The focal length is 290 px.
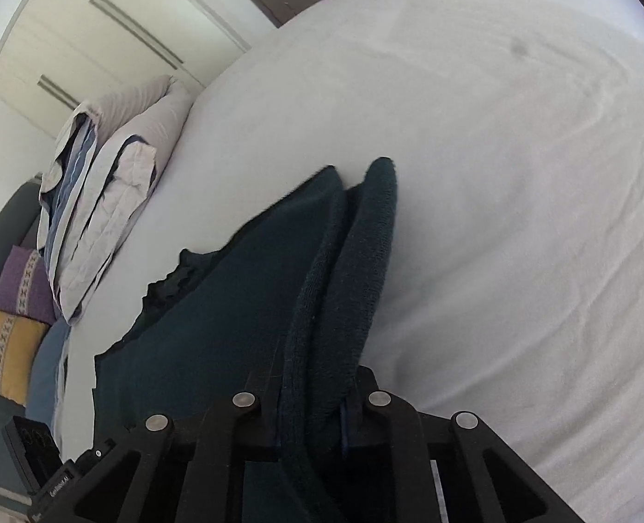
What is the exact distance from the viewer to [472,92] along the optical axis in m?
0.167

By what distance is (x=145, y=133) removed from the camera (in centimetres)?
49.7

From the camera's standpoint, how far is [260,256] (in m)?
0.186

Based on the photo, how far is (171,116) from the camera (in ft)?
2.083

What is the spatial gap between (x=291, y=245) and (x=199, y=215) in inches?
7.72

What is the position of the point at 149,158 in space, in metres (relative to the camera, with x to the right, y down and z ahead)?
(-0.354, -0.218, 0.479)

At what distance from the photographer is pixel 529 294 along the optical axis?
0.102 m

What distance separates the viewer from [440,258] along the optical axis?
5.28 inches

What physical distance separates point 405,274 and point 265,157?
8.12 inches

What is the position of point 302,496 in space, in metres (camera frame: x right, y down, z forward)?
(-0.006, 0.071, 0.063)

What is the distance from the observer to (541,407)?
3.00 inches

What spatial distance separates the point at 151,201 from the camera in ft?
1.738

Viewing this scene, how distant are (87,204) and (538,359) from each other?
0.841 m

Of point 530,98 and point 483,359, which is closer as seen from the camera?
point 483,359

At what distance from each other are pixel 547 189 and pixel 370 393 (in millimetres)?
140

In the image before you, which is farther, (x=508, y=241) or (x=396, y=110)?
(x=396, y=110)

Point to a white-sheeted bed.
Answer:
(524, 205)

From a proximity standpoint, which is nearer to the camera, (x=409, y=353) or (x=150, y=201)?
(x=409, y=353)
